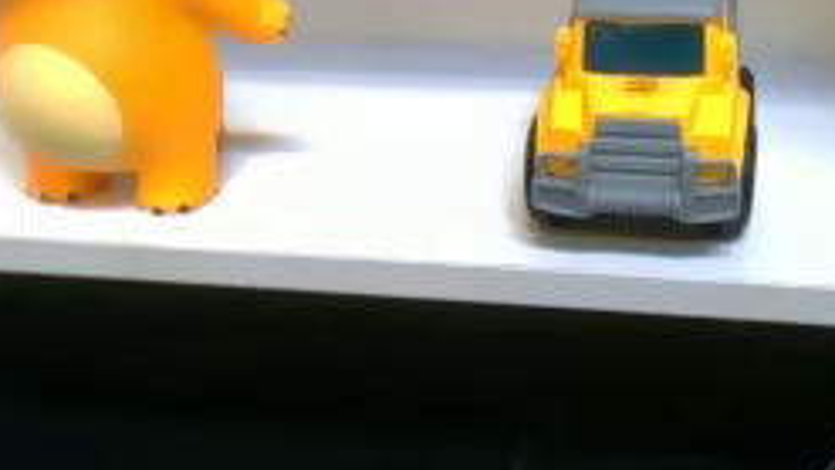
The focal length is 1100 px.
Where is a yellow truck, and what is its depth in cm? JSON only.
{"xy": [637, 157], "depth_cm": 28.6}
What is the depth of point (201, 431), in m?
0.392
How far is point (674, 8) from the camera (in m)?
0.285
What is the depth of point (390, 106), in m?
0.406
